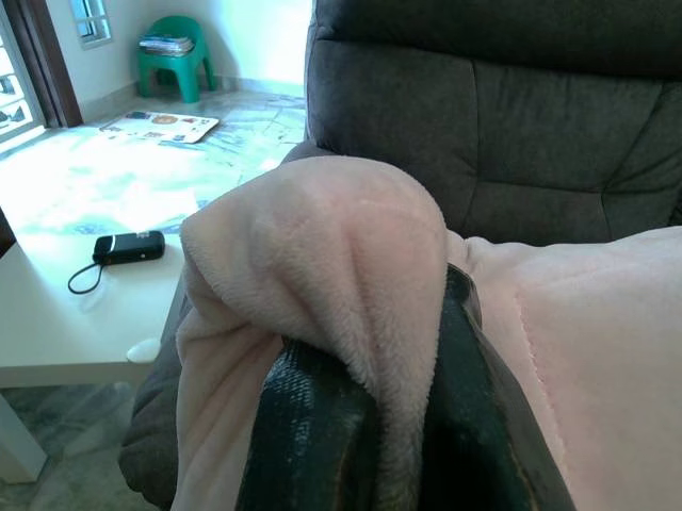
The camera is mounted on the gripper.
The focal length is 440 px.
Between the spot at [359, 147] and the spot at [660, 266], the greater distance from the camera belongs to the spot at [359, 147].
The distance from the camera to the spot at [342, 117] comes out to 74.1 centimeters.
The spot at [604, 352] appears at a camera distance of 9.2 centimeters.
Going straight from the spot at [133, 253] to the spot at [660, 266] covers 87.9 centimeters.
